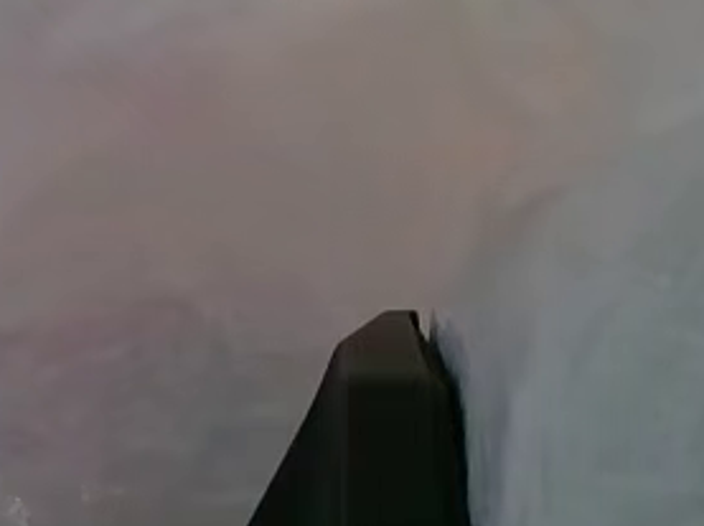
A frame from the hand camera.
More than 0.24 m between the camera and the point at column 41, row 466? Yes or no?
No
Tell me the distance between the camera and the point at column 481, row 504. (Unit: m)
0.069 m
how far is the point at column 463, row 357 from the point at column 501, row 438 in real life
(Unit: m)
0.011 m
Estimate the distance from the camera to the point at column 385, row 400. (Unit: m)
0.077 m
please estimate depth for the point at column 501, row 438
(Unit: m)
0.070 m
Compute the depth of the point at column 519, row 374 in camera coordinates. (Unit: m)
0.072 m
